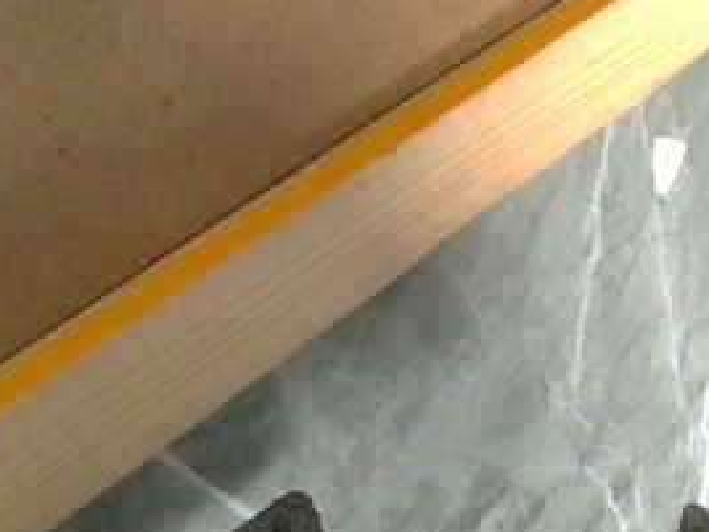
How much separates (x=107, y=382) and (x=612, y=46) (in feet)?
0.26

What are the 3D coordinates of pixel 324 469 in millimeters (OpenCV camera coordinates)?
(-4, 30, 168)

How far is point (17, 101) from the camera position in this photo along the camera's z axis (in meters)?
0.12

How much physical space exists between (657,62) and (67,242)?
0.273 ft

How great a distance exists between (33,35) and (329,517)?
8.1cm

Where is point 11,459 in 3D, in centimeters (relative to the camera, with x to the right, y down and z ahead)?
(-3.6, 2.1, 12.9)

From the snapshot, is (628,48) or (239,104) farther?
(628,48)

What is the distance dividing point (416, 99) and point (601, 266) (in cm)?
5.6

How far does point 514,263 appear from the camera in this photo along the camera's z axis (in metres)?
0.18

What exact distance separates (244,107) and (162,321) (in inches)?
1.04

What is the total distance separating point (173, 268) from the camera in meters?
0.14

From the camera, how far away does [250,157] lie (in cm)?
14.0

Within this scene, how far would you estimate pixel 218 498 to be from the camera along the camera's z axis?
0.521 ft

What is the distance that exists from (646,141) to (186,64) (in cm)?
8.7

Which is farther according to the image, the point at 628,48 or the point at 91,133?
the point at 628,48

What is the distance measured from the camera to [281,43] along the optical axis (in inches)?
5.45

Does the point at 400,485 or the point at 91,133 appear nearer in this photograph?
the point at 91,133

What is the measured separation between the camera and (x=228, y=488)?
0.16 metres

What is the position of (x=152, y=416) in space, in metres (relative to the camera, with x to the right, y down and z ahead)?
(-0.023, 0.018, 0.137)

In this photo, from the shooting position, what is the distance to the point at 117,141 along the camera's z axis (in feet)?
0.43

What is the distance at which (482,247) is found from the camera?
175 millimetres
